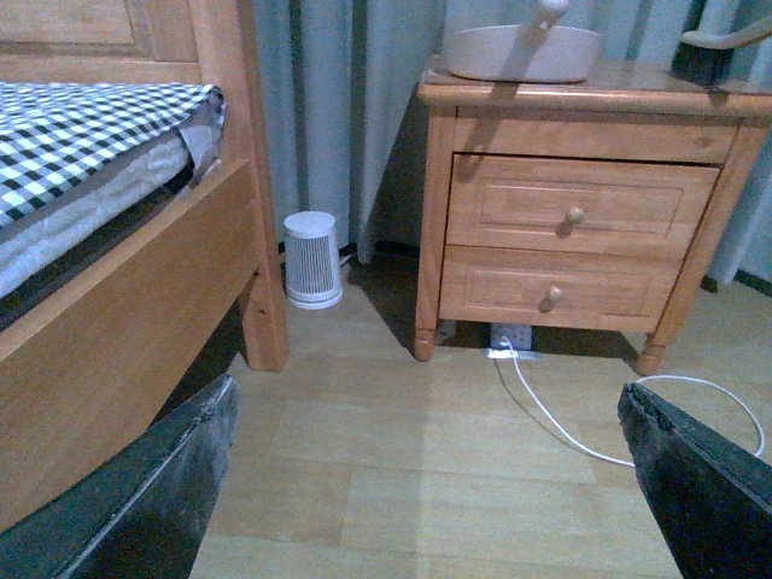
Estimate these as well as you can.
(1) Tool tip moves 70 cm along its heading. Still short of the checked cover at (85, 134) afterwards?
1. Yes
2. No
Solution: 2
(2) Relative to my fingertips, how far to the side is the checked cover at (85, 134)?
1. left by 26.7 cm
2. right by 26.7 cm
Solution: 1
